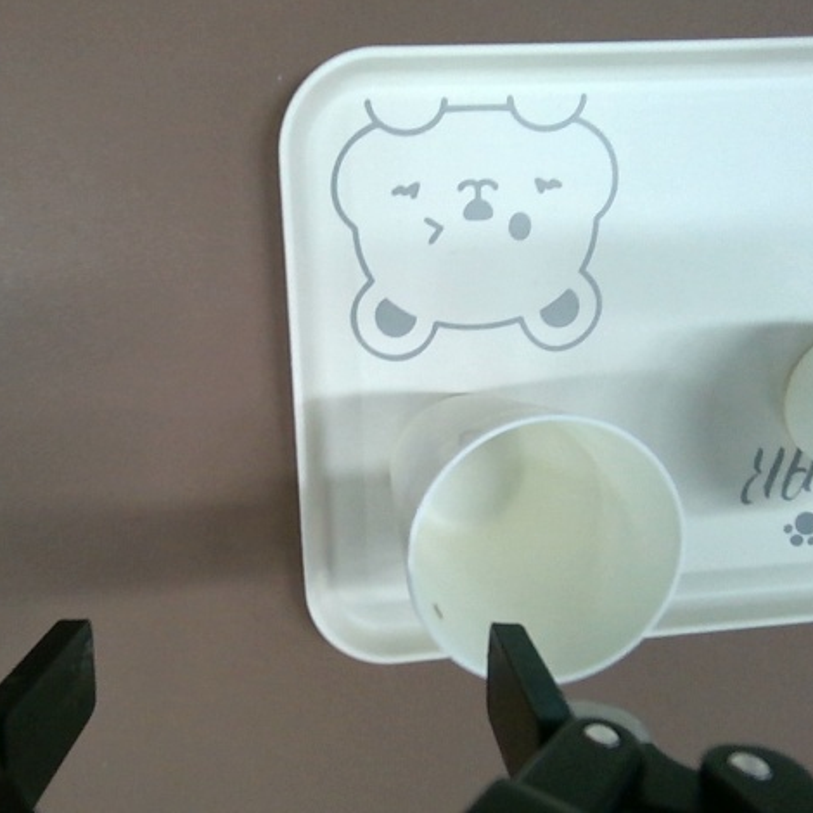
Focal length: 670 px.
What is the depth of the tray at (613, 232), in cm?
26.1
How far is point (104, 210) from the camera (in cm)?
23.1
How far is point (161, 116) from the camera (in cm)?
22.7
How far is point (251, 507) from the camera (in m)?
0.256
